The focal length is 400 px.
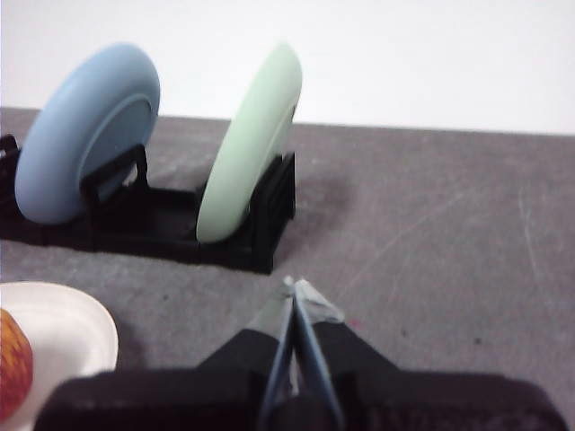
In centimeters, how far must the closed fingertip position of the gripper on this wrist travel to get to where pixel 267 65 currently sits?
21.6

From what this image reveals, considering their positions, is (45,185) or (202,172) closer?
(45,185)

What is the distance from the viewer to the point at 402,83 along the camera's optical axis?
0.728 meters

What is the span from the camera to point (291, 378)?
117mm

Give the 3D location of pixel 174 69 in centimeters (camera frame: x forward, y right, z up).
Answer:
(78.1, -23.0, 27.9)

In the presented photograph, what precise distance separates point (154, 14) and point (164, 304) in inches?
24.18

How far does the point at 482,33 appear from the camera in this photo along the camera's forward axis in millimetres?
672

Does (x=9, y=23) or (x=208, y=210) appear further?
(x=9, y=23)

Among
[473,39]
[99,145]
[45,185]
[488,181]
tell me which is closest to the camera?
[45,185]

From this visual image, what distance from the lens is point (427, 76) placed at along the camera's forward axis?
717 mm

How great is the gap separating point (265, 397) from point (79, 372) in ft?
0.814

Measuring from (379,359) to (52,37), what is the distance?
0.931 meters

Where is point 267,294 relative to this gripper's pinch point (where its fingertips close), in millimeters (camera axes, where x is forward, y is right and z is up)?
(214, -23, -43)

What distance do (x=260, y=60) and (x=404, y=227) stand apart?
46.7 cm

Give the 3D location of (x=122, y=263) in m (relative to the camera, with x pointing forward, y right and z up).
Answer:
(0.386, -0.163, -0.047)

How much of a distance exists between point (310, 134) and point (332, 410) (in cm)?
67.0

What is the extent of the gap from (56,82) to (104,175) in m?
0.574

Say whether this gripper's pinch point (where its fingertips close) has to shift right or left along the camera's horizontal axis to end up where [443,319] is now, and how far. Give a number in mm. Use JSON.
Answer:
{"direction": "right", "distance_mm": 117}

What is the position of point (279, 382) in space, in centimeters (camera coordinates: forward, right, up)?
(9.3, -0.3, -3.9)

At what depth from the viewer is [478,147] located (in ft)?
2.153

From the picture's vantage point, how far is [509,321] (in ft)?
1.042

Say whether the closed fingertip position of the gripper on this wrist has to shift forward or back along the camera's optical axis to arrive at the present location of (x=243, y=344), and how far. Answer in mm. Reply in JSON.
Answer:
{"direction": "back", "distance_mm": 45}

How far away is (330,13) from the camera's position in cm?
69.7

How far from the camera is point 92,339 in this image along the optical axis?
0.286m

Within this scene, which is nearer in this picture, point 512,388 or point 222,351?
point 512,388

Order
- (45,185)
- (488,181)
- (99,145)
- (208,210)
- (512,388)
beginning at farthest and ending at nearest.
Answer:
1. (488,181)
2. (99,145)
3. (45,185)
4. (208,210)
5. (512,388)

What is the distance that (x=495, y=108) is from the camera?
71.9 centimetres
